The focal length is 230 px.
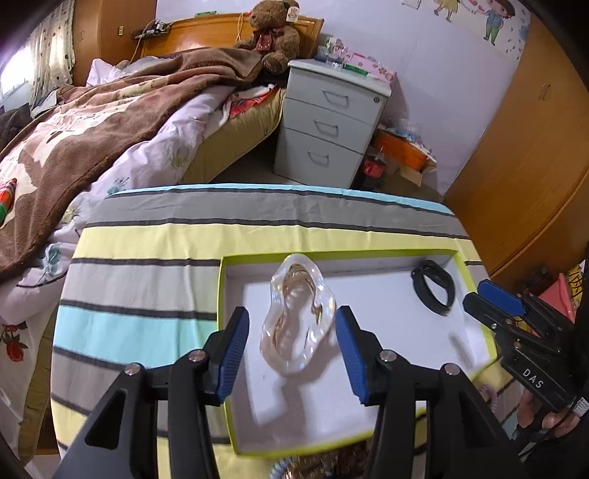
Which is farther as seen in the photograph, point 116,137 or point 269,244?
point 116,137

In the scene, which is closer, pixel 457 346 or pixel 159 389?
pixel 159 389

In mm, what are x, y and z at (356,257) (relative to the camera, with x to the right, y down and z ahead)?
(60, 3, 203)

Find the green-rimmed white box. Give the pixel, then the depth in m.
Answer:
(331, 254), 0.195 m

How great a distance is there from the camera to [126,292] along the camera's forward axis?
0.542 ft

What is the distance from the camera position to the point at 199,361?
7.2 centimetres

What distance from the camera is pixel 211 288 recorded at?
186 mm

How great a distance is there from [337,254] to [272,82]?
937 millimetres

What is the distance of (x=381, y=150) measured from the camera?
3.003ft

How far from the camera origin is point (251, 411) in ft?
0.441

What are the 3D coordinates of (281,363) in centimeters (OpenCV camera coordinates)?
(-0.6, 7.0, 13.2)

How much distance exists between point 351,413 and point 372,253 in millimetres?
145

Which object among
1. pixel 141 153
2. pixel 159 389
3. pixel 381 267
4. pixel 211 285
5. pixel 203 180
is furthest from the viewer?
pixel 203 180

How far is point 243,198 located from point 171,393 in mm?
228

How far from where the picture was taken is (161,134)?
393mm

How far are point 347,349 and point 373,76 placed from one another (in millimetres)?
1131

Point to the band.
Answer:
(430, 264)

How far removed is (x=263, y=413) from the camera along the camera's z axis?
13.5 centimetres

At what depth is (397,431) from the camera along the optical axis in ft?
0.138

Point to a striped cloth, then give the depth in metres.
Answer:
(147,276), 0.179 metres

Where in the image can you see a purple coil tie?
[488,391]
